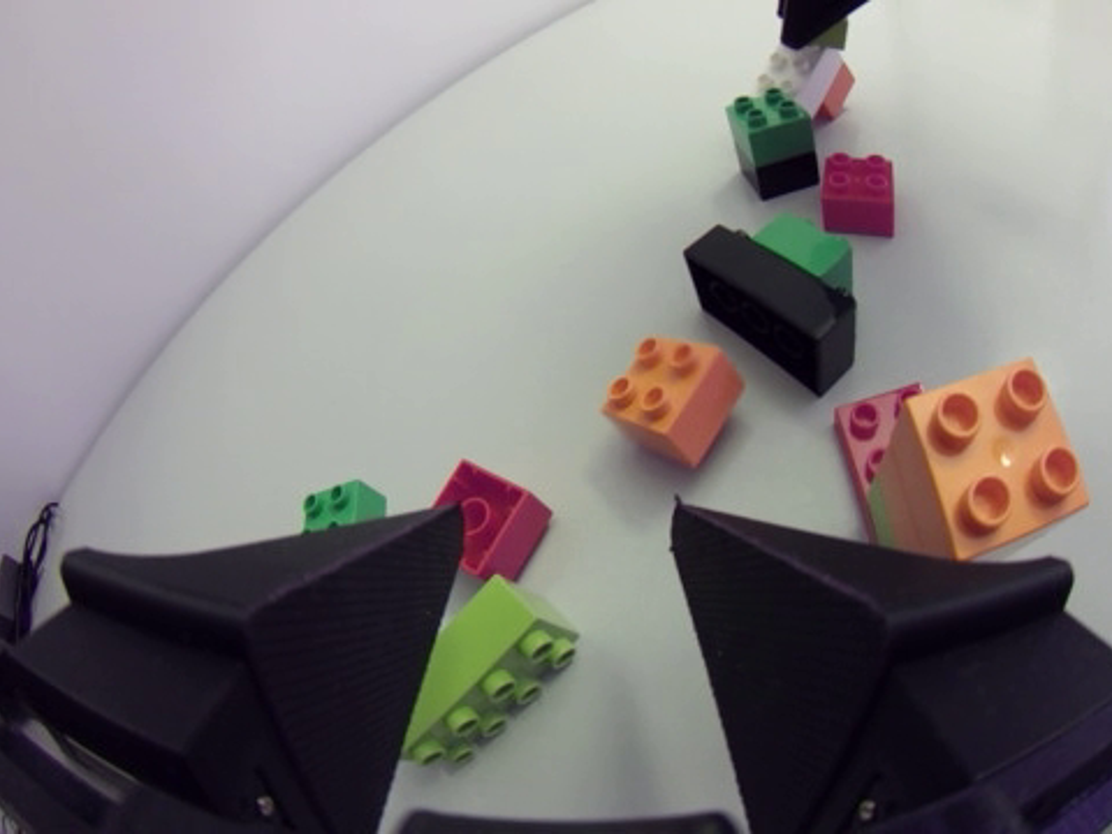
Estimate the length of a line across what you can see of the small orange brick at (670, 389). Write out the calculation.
Physical size ≈ 3.6 cm
Edge pixels: (631, 363), (723, 425)
Size in the image = √((723 − 631)² + (425 − 363)²) = 111 px
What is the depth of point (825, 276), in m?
0.152
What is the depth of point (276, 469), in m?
0.258
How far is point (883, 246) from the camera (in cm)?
18.3
